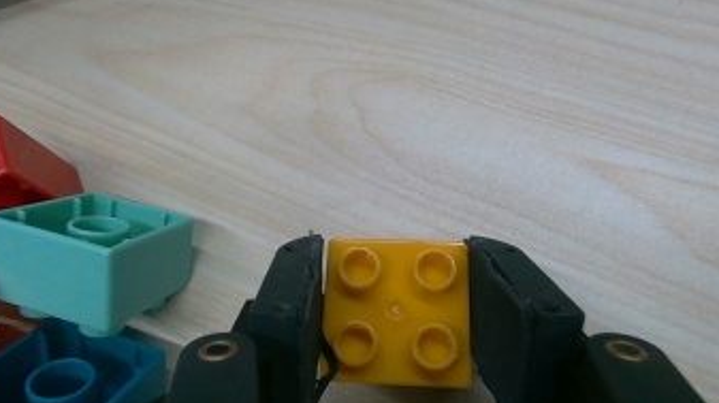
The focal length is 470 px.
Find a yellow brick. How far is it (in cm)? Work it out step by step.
Position in the image: (395, 325)
Edge pixels: (396, 381), (399, 240)
Span in the image = √((399 − 396)² + (381 − 240)²) = 141 px
True span ≈ 2.7 cm
Depth = focal length × true span / span in the image = 470 × 2.7 / 141 = 9.0 cm
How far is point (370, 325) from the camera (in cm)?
8.9
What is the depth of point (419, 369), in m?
0.086
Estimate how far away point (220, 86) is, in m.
0.145
